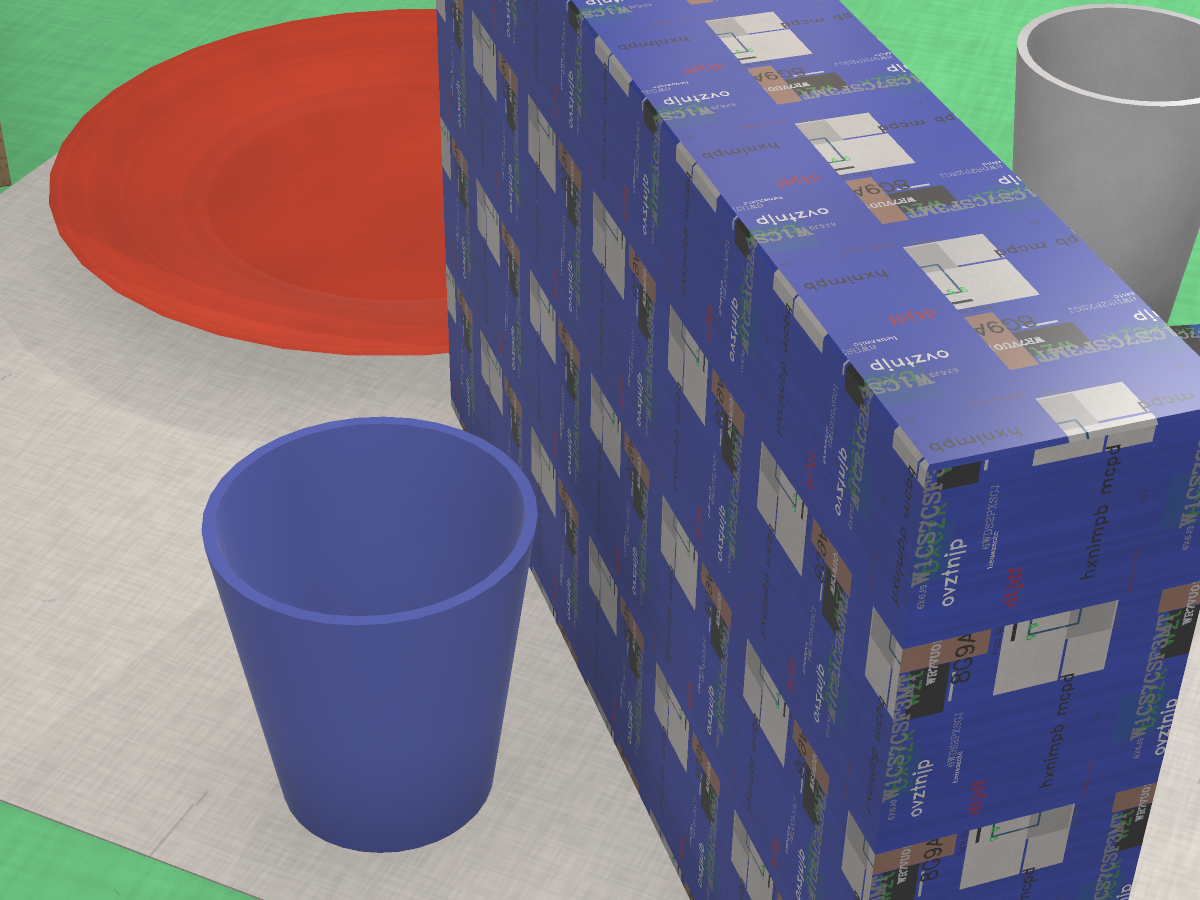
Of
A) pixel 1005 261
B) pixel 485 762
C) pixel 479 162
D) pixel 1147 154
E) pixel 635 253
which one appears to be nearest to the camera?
pixel 1005 261

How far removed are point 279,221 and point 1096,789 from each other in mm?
448

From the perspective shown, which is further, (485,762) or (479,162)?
(479,162)

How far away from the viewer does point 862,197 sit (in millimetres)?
393

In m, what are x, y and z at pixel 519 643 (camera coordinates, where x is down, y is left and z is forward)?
(0.054, 0.023, 0.578)

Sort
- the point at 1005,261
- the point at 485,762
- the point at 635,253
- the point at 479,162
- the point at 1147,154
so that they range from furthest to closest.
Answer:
1. the point at 1147,154
2. the point at 479,162
3. the point at 485,762
4. the point at 635,253
5. the point at 1005,261

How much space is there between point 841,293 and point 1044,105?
0.950ft

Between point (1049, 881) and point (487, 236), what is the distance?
25.7cm

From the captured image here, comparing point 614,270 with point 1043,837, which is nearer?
point 1043,837

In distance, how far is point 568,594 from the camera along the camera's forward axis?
0.56 meters

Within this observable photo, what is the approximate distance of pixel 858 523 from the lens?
35.6cm

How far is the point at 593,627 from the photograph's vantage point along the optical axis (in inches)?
21.45

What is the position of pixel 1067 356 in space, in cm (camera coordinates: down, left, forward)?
(-1.6, -7.9, 35.0)

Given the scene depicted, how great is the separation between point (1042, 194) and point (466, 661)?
10.75 inches

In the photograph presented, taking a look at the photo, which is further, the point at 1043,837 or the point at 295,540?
the point at 295,540

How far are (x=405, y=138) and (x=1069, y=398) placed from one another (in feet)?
1.65

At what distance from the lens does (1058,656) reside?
0.36 meters

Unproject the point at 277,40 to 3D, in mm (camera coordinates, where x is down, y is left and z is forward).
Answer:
(-168, 132, 848)

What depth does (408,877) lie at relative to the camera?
0.51m

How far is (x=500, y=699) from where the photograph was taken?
505mm

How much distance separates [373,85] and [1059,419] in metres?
0.55

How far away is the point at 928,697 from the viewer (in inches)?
14.05

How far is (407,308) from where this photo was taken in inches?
27.67
